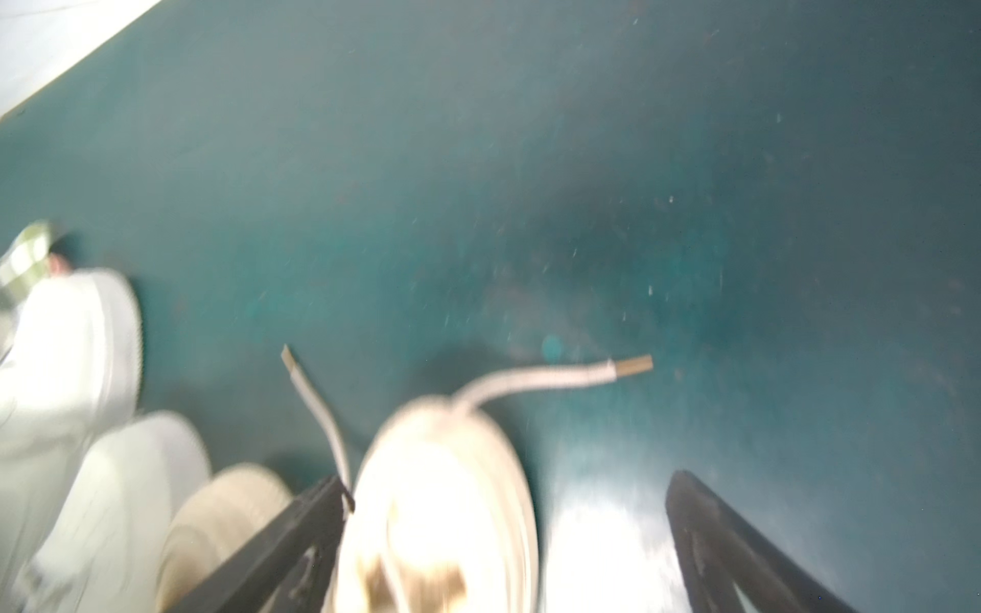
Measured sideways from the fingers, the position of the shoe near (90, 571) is 11 in left.
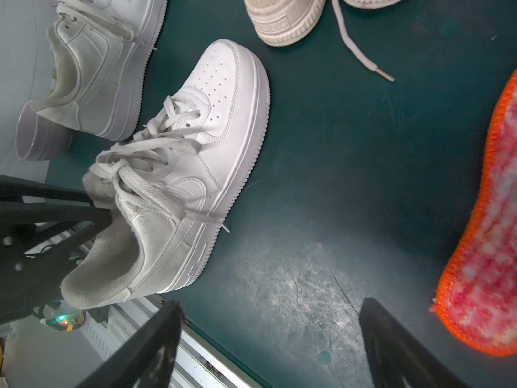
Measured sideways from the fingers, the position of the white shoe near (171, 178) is 4 in left.
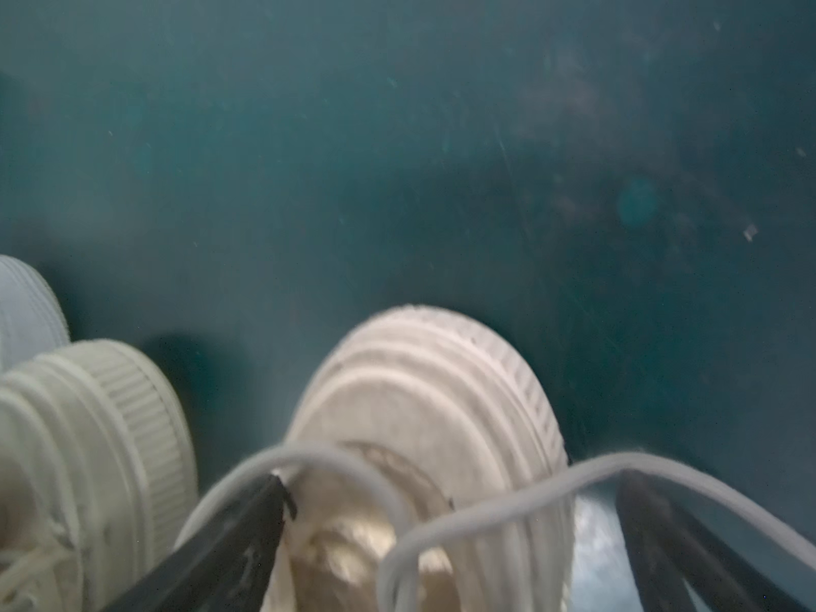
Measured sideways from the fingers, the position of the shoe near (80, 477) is 6 in left.
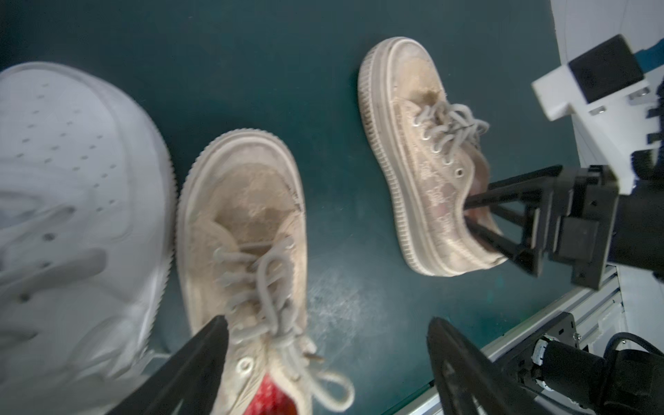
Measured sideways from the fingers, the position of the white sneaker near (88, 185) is 5 in left.
